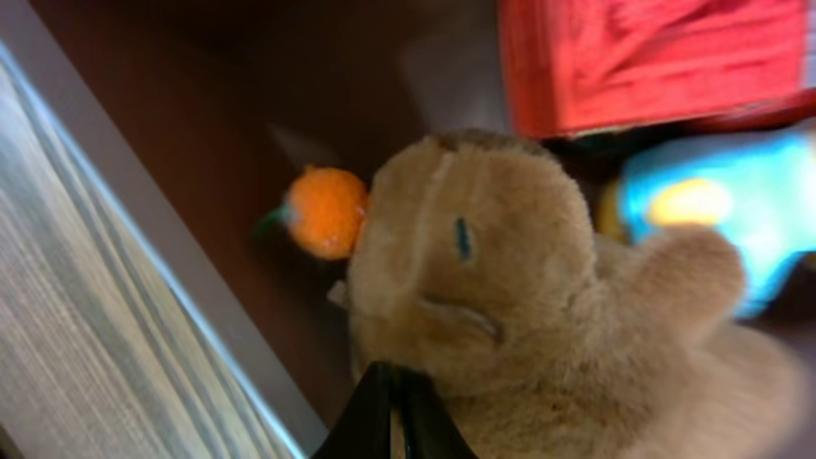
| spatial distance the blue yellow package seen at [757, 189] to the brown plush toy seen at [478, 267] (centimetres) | 7.3 |
